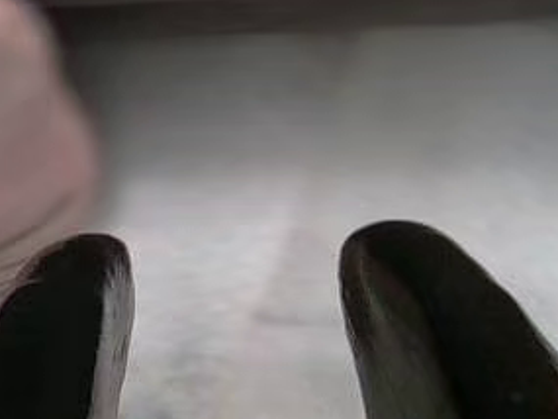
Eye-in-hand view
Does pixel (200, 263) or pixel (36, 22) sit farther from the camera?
pixel (200, 263)
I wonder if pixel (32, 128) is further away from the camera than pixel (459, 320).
yep
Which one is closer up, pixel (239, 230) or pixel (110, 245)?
pixel (110, 245)
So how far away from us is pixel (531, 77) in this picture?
81.9 cm
